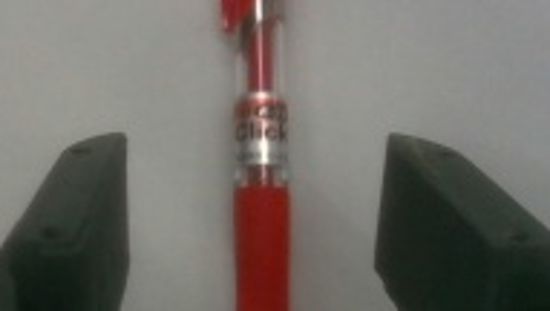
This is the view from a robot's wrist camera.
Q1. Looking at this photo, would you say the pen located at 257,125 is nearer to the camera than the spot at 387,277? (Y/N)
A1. N

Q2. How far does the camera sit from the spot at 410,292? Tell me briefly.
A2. The spot at 410,292 sits 94 millimetres from the camera.

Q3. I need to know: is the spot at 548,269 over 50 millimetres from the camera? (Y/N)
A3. Y

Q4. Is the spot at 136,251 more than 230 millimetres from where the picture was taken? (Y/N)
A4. N

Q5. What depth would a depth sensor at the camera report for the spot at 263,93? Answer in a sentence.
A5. From the viewpoint of this photo, the spot at 263,93 is 134 millimetres away.

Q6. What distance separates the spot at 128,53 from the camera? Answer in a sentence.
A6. The picture puts the spot at 128,53 at a depth of 146 millimetres.

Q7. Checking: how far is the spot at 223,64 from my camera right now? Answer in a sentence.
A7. The estimated depth of the spot at 223,64 from the camera is 146 millimetres.

